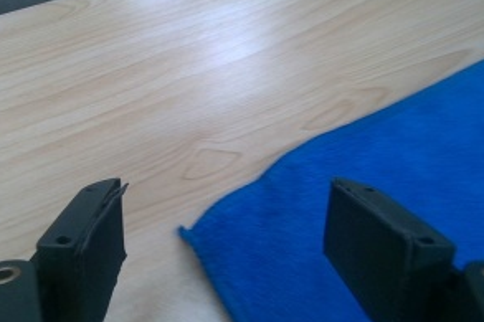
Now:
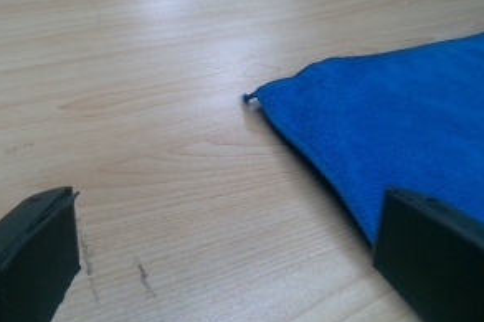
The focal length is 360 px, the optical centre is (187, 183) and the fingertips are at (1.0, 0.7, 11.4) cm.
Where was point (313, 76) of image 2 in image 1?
[284, 181]
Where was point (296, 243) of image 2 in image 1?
out of view
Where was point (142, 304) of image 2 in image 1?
out of view
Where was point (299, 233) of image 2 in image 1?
out of view
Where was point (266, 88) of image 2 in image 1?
[209, 220]
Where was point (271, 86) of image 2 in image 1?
[218, 212]
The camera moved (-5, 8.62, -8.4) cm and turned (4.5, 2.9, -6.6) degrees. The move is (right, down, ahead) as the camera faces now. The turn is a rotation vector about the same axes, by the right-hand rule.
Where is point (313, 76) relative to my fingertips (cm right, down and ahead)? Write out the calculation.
Match in image 1: (284, 181)
Lens distortion: small
With the camera's turn undone = (284, 181) rotated by (-4.5, -2.9, 6.6) degrees = (263, 219)
Disparity in y = 219 - 76 = 143 px
Pixels from centre = 219 - 183 = 36 px
Depth = (focal length * move down - pixels from centre * move ahead) / disparity = (360 * 8.62 - 36 * (-8.4)) / 143 = (3103.2 - (-302.4)) / 143 = 3405.6 / 143 = 23.8 cm
Right of the camera = (x - centre x) * depth / focal length = (313 - 187) * 23.8 / 360 = 8.3 cm
Down from the camera = (y - centre y) * depth / focal length = (76 - 183) * 23.8 / 360 = -7.1 cm
From the fingertips = (right, down, depth) - fingertips = (8.3, -7.1, 23.8) - (1.0, 0.7, 11.4) = (7.3, -7.8, 12.4) cm
Would the fingertips close on that exact spot? no
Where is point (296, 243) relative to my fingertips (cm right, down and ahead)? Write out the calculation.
Match in image 1: out of view, so can't triangulate
Estimated depth: about 17.1 cm
Right of the camera = (x - centre x) * depth / focal length = (296 - 187) * 17.1 / 360 = 5.2 cm
Down from the camera = (y - centre y) * depth / focal length = (243 - 183) * 17.1 / 360 = 2.9 cm
From the fingertips = (right, down, depth) - fingertips = (5.2, 2.9, 17.1) - (1.0, 0.7, 11.4) = (4.2, 2.2, 5.7) cm
Would the fingertips close on that exact spot? no
